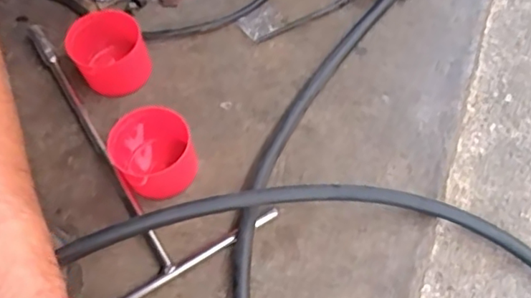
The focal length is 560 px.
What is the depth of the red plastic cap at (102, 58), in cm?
53.2
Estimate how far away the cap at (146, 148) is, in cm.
48.2
